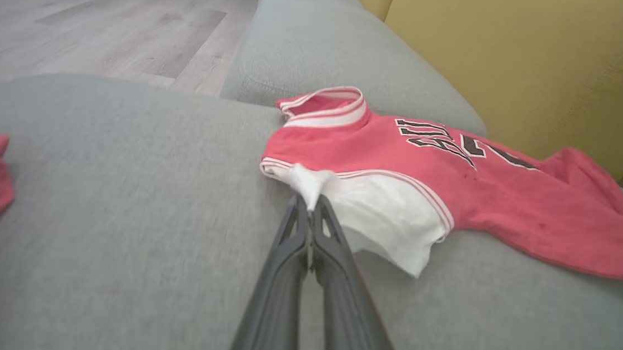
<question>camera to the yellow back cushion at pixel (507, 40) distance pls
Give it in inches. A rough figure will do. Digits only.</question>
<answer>25</answer>
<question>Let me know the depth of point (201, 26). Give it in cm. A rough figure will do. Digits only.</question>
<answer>162</answer>
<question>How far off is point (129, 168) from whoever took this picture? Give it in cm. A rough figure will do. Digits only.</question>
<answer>19</answer>
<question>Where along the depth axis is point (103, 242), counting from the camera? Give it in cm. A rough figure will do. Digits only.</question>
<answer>15</answer>
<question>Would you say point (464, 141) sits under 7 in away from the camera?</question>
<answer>No.</answer>
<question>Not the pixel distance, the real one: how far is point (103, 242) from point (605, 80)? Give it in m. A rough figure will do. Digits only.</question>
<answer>0.72</answer>
